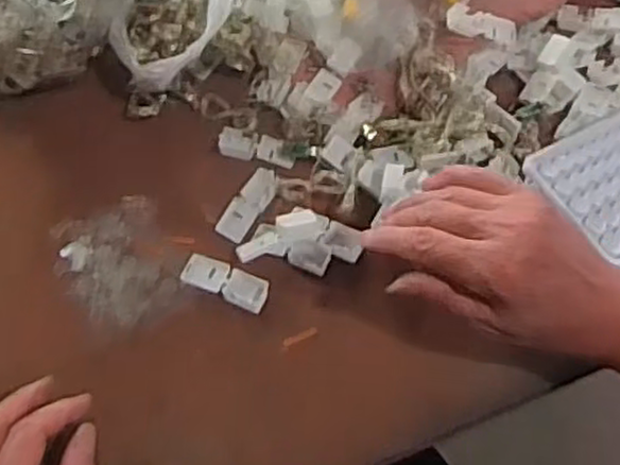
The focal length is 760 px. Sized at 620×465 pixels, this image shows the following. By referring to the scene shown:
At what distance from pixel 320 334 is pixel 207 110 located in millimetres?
196

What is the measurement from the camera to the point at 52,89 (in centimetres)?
59.7

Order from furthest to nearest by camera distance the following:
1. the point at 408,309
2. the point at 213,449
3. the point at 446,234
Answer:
the point at 408,309
the point at 213,449
the point at 446,234

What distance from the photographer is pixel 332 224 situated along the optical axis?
1.677 feet

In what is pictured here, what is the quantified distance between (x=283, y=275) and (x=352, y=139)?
4.45 inches

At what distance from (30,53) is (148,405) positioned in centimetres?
25.8

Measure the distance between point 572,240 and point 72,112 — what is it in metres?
0.383

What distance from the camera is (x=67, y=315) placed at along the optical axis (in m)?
0.498

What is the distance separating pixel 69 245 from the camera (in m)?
0.517

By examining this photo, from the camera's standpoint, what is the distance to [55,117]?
1.920 feet

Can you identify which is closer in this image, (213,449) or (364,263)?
(213,449)

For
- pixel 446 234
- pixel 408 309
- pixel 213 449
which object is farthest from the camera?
pixel 408 309

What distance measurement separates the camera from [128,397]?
0.466 m

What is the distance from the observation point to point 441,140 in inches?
21.10

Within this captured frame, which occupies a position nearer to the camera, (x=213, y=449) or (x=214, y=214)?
(x=213, y=449)

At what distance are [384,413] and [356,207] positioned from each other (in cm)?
13.7

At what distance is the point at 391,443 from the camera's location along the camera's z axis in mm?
463

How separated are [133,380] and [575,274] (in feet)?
0.855

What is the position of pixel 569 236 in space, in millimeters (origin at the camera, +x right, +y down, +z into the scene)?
(134, 0, 403)

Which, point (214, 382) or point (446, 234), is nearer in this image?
point (446, 234)

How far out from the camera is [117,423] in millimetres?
458

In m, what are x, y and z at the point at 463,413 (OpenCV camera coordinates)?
(0.089, 0.103, 0.469)

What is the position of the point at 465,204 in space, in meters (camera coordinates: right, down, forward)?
(0.082, -0.016, 0.407)
